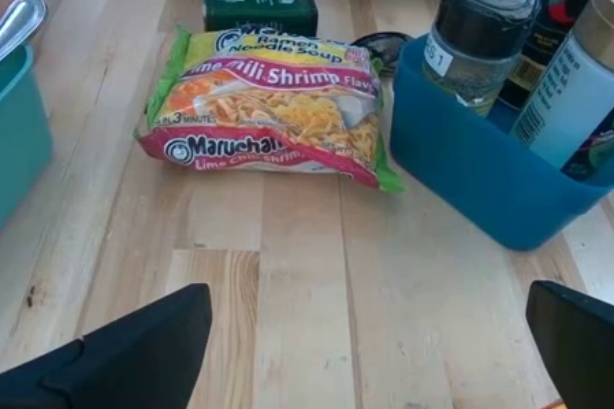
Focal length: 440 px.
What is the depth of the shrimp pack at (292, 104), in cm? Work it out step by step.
Physical span: about 13.2 cm
Opposite edges: (157, 90), (378, 114)
Span in the image = sqrt((378 - 157)^2 + (114 - 90)^2) = 222 px
Distance = focal length * physical span / span in the image = 440 * 13.2 / 222 = 26.2 cm
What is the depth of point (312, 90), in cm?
24.9
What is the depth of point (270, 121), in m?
0.23
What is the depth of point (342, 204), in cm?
25.5
